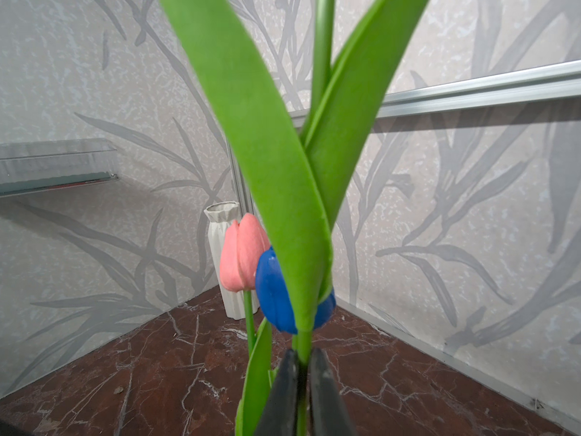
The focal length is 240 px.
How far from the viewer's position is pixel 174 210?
2.237ft

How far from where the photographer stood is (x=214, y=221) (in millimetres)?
501

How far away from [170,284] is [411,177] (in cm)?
66.3

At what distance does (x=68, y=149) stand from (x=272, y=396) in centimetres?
66.5

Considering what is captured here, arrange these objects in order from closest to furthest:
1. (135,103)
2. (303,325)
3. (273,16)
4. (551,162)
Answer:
(303,325) < (551,162) < (273,16) < (135,103)

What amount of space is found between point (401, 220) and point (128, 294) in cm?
67.0

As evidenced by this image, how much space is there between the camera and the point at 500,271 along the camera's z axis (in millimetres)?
337

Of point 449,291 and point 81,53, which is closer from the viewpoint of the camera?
point 449,291

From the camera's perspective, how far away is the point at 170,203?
0.672m

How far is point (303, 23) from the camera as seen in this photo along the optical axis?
469mm

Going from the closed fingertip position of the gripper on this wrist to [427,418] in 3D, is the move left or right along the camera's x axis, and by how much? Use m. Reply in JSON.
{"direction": "right", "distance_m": 0.185}

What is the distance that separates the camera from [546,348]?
0.318 metres

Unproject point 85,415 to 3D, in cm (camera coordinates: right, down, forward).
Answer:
(-32.8, 29.7, 40.4)

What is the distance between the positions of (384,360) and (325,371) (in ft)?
1.348

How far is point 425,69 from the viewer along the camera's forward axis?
1.113 feet

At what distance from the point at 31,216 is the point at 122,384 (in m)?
0.360

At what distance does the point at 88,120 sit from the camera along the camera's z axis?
0.540 meters

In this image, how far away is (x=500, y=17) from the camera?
0.889 ft

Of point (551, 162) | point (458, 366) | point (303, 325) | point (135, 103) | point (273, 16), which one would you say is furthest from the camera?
point (135, 103)

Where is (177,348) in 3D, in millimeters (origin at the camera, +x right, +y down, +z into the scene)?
(-229, 250, 507)

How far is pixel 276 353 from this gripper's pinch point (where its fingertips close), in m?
0.411

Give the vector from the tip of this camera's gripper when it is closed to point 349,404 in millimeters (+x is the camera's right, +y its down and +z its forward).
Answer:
(85, 207, 263)

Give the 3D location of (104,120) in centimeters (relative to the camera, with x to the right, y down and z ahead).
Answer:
(-40.7, -20.1, 55.7)

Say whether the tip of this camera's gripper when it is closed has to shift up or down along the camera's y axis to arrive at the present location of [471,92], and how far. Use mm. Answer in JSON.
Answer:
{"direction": "up", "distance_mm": 191}

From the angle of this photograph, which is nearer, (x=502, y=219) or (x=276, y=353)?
(x=502, y=219)

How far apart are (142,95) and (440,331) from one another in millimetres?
788

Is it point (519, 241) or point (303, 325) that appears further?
point (519, 241)
